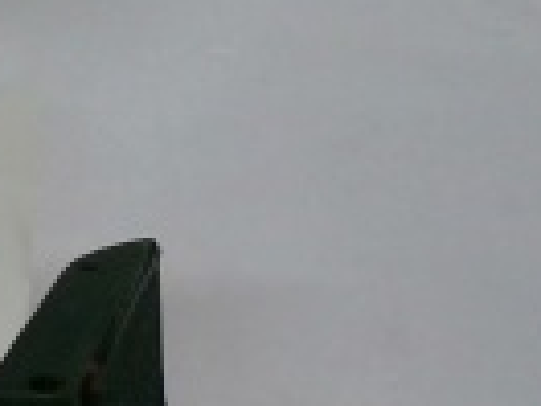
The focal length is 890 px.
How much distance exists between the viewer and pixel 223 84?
278mm

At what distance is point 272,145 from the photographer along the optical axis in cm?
25.5

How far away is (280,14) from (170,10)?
0.126 ft

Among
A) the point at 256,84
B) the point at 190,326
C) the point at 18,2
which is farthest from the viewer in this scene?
the point at 18,2

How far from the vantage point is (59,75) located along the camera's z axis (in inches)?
11.33

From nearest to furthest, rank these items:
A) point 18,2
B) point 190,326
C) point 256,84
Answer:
point 190,326
point 256,84
point 18,2

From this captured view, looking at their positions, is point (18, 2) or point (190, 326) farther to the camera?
point (18, 2)

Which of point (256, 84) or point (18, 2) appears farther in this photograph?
point (18, 2)

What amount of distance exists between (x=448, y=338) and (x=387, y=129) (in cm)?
7.5

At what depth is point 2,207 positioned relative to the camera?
0.15m

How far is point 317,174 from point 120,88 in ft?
0.24

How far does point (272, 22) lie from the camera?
0.30 m

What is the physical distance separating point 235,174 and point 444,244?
0.06 metres

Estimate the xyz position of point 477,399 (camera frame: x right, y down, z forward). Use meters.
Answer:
(0.044, 0.042, 0.188)

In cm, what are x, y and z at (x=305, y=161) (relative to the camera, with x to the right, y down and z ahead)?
(1.0, -1.1, 24.9)

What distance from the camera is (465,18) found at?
293 mm

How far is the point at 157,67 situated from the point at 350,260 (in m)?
0.10

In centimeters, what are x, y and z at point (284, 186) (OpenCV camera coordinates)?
(0.4, -0.4, 24.2)

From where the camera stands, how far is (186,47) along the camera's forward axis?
0.29 metres

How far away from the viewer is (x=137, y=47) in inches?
11.69

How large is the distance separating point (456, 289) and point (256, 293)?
0.158 ft

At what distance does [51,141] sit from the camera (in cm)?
26.4
